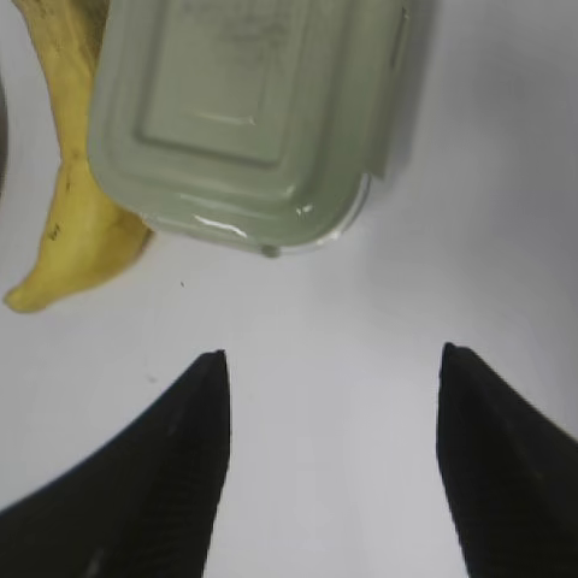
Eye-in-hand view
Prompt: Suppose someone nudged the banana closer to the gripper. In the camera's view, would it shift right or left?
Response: right

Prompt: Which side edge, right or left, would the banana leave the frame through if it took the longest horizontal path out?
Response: right

